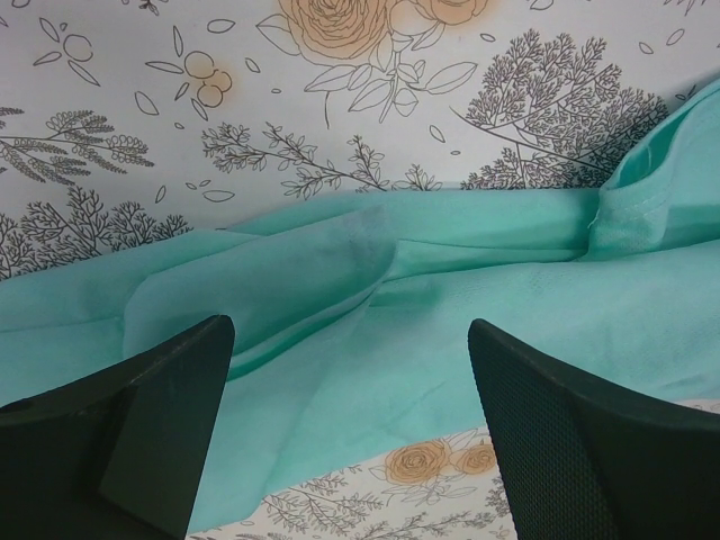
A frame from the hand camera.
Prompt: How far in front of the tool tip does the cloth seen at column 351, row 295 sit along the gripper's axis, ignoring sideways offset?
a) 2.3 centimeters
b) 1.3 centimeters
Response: a) 2.3 centimeters

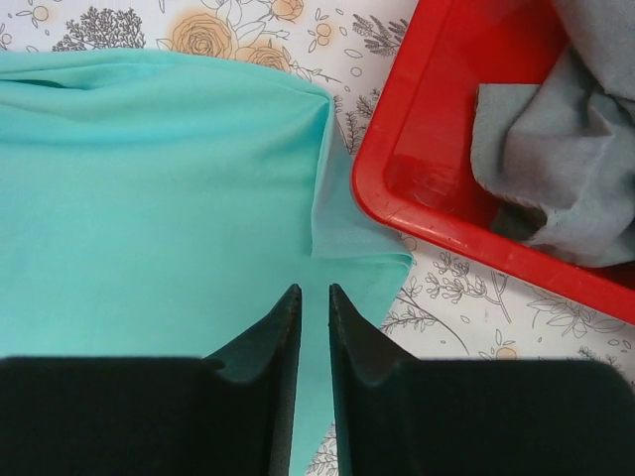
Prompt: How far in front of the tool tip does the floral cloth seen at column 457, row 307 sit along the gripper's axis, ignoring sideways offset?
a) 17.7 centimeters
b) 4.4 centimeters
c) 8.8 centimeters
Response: b) 4.4 centimeters

